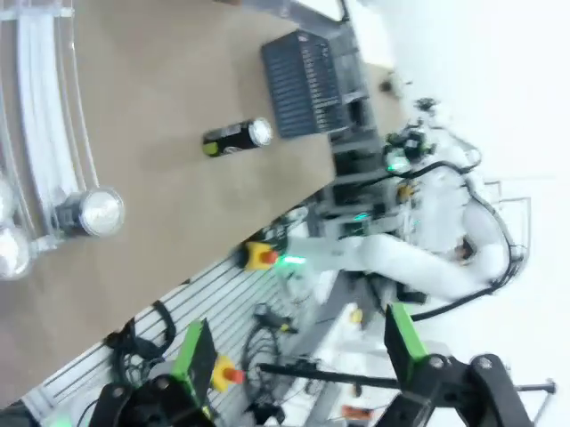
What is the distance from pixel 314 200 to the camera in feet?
10.214

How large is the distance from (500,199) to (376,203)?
6.573 feet

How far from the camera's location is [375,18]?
2.443 m

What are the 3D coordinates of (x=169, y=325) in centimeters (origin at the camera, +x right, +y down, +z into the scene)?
(-28.4, 22.2, 69.5)

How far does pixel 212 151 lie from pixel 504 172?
158.37 inches

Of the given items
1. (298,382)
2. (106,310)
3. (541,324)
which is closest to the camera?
(106,310)

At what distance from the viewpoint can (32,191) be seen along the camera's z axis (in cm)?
34.1

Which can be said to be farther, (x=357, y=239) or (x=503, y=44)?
(x=503, y=44)

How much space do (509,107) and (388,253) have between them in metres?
3.642

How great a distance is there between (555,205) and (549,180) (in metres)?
0.339

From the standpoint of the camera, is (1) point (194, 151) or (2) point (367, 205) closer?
(1) point (194, 151)

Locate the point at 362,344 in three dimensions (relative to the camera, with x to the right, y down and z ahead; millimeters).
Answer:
(257, 411, 1086)

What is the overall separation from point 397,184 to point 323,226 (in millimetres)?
894

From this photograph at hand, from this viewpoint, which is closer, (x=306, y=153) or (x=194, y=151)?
(x=194, y=151)

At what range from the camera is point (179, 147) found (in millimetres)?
582

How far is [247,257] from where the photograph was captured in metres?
0.961

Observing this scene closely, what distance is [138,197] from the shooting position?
1.655 feet

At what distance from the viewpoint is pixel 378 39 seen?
243.7cm

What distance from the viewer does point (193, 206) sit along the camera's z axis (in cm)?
61.6

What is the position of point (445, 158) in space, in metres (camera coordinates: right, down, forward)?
(0.496, -0.229, 0.937)

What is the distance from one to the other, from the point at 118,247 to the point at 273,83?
615 millimetres

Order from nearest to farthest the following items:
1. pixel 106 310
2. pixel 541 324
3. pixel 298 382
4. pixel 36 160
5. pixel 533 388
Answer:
pixel 36 160
pixel 106 310
pixel 533 388
pixel 298 382
pixel 541 324

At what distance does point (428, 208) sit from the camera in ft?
9.045
